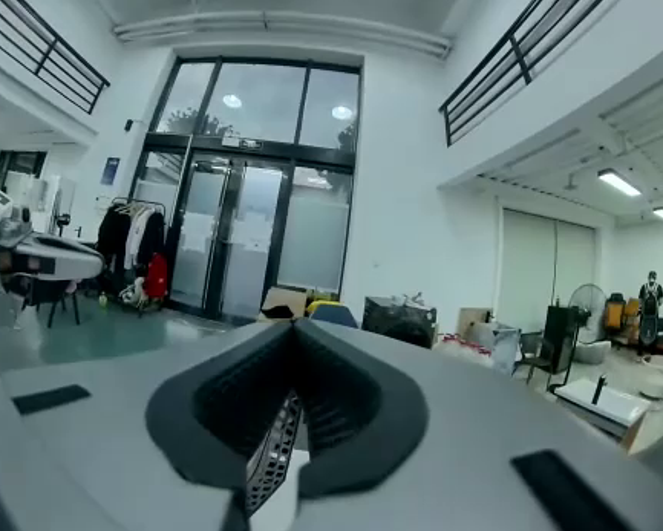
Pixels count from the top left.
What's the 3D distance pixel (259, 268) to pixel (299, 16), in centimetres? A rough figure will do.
about 394 cm

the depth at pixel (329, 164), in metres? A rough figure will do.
about 3.16 m

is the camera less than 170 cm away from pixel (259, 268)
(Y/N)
N

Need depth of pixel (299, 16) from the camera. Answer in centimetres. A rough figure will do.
about 220 cm

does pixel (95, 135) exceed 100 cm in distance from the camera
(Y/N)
Y

